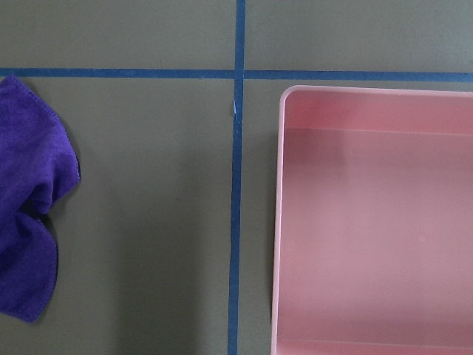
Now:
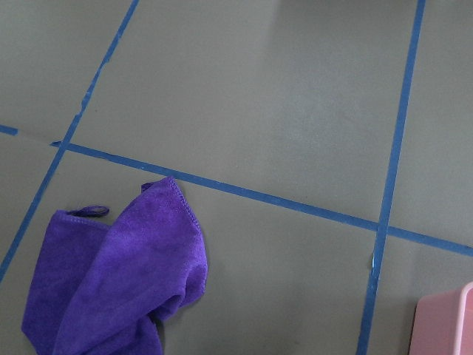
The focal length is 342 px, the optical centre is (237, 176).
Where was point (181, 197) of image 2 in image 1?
[30, 93]
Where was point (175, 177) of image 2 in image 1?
[19, 75]
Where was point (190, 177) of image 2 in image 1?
[36, 70]
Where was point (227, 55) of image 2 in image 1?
out of view
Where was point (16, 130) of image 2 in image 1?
out of view
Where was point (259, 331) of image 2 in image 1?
[141, 199]
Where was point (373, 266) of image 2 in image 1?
[235, 112]
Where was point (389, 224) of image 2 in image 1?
[245, 68]
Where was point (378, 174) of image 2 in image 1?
[227, 21]
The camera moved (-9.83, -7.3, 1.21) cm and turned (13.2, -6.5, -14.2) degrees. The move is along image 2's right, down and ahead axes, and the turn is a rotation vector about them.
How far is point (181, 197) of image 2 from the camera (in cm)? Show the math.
Same point in image 1: (30, 93)
Lens distortion: small
With the camera's turn undone = (30, 93) rotated by (-13.2, 6.5, 14.2) degrees = (101, 136)
Disparity in x = 101 - 181 = -80 px
Pixels from centre = 101 - 237 = -136 px
Depth = (focal length * move right - pixels from centre * move ahead) / disparity = (342 * (-9.83) - (-136) * 1.21) / (-80) = (-3361.86 - (-164.56)) / (-80) = -3197.3 / (-80) = 40.0 cm
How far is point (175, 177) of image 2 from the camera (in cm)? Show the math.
Same point in image 1: (19, 75)
Lens distortion: small
With the camera's turn undone = (19, 75) rotated by (-13.2, 6.5, 14.2) degrees = (98, 119)
Disparity in x = 98 - 175 = -77 px
Pixels from centre = 98 - 237 = -139 px
Depth = (focal length * move right - pixels from centre * move ahead) / disparity = (342 * (-9.83) - (-139) * 1.21) / (-77) = (-3361.86 - (-168.19)) / (-77) = -3193.67 / (-77) = 41.5 cm
